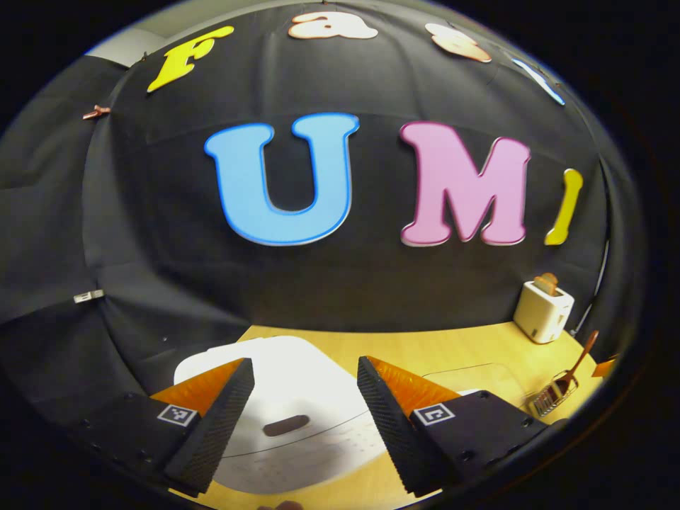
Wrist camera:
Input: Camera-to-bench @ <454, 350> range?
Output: Around 0.530 meters.
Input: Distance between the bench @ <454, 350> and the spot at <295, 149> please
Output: Around 0.693 meters.
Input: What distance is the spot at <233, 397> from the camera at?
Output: Around 0.087 meters.
